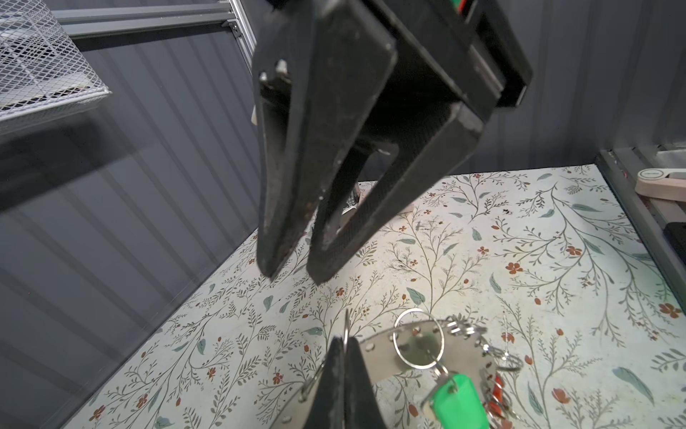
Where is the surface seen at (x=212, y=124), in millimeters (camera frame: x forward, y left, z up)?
(577, 315, 201)

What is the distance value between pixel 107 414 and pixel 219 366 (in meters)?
0.175

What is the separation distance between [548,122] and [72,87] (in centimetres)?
75.6

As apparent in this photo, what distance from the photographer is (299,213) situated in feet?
0.237

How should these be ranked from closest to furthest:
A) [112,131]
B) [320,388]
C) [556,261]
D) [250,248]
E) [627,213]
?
[320,388] < [556,261] < [627,213] < [112,131] < [250,248]

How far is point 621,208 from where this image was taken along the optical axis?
0.355 meters

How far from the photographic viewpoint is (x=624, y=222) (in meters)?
0.327

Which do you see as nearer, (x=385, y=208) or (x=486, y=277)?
(x=385, y=208)

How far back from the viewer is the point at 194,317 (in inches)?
17.83

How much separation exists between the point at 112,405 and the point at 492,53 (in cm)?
57.8

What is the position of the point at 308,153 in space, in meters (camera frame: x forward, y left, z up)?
(0.063, 0.009, 0.015)

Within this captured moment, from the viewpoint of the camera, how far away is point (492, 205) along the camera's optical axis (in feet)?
1.429

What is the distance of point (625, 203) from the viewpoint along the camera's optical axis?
0.352 m

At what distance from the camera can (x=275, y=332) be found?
370mm

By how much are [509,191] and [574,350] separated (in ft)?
0.918

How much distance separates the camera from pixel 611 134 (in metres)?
0.439

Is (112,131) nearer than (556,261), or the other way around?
(556,261)

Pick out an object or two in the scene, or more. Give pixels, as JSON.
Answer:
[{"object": "large split ring", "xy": [419, 343]}, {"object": "green tag", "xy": [455, 395]}]
